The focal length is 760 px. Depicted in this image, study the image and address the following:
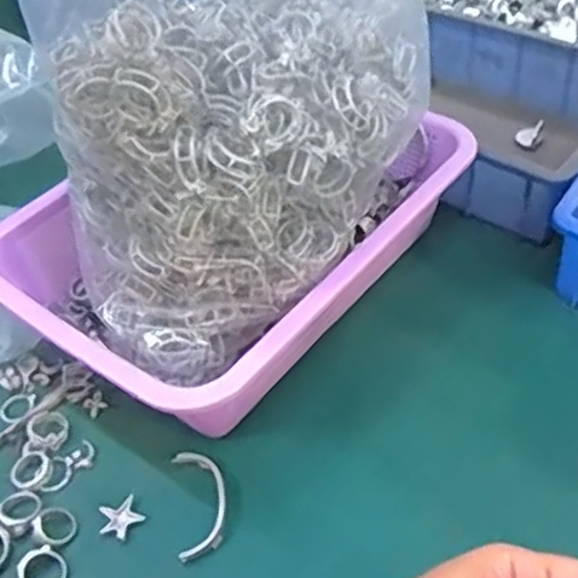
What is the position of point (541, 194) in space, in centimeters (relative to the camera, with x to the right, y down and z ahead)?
(17.5, -6.6, 52.0)

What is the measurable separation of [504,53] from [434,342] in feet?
1.008

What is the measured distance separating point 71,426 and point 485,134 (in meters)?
0.419

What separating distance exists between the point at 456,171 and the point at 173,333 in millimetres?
214

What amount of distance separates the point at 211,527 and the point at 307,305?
0.433 ft

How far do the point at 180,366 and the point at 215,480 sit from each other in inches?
2.65

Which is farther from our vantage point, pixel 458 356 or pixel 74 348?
pixel 458 356

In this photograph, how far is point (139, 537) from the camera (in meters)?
0.422

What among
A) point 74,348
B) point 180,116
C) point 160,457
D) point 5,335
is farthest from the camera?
point 5,335

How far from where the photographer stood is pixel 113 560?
1.356 feet

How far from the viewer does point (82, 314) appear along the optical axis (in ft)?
1.708

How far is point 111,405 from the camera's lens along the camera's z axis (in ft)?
1.600

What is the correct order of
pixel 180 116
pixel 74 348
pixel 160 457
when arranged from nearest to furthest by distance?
pixel 180 116 → pixel 74 348 → pixel 160 457

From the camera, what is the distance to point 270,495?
434 millimetres

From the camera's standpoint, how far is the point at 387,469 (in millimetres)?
443

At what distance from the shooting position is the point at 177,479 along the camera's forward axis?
17.56 inches

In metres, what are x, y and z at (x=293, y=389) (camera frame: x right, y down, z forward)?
(0.003, 0.063, 0.477)

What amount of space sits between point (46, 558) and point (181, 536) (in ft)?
0.236

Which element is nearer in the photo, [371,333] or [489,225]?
[371,333]

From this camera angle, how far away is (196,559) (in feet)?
1.342

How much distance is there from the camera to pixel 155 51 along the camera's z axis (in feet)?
1.125

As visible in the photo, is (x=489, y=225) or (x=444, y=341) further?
(x=489, y=225)

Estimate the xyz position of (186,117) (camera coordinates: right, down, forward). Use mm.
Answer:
(-48, -81, 356)
